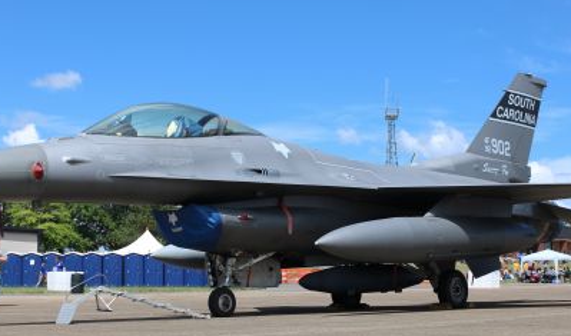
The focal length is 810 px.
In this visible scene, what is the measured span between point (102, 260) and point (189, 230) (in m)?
29.7

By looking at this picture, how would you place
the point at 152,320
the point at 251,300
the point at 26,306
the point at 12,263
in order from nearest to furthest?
1. the point at 152,320
2. the point at 26,306
3. the point at 251,300
4. the point at 12,263

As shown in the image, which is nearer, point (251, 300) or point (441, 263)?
point (441, 263)

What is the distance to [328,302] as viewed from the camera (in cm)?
1949

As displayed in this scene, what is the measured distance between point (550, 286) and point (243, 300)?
2101 cm

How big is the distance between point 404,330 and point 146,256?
33928 millimetres

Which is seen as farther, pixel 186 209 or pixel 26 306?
pixel 26 306

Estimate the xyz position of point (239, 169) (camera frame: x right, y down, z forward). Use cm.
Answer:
(-71, 2, 1260)

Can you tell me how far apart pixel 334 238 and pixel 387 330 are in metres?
3.63

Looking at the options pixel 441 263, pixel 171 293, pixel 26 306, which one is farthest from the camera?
pixel 171 293

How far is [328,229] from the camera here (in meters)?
13.4

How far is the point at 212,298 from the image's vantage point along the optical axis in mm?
12308

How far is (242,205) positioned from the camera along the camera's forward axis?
12.6 meters

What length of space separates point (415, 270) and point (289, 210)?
3.34 metres

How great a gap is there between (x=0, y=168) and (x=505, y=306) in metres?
9.41

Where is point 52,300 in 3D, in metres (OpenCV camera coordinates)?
(-6.33, 3.61, 21.86)

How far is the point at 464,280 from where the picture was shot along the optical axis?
583 inches

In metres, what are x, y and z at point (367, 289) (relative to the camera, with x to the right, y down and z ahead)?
(1.46, 2.18, 14.49)

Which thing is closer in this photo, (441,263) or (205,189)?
(205,189)

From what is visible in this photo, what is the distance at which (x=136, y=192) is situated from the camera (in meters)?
11.8

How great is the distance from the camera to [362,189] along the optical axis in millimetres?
13567

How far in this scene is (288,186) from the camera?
507 inches

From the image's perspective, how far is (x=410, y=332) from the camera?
8.48m
